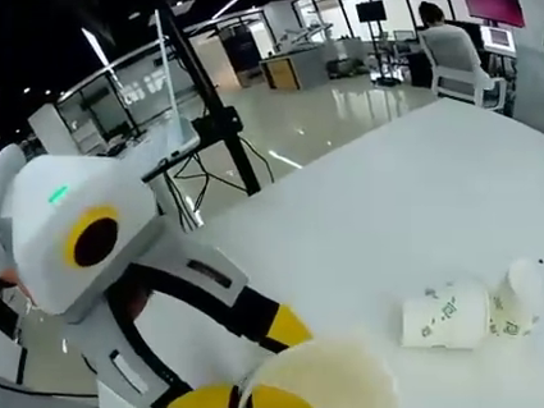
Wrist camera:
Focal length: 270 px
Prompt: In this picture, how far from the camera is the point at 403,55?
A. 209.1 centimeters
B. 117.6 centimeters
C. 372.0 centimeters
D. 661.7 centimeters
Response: C

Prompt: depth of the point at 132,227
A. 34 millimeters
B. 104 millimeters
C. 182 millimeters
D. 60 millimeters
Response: B

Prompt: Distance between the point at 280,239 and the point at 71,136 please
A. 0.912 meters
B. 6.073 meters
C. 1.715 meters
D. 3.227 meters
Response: B

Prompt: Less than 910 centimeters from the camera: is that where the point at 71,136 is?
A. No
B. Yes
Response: B

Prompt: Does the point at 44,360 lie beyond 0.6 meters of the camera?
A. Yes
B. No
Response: A

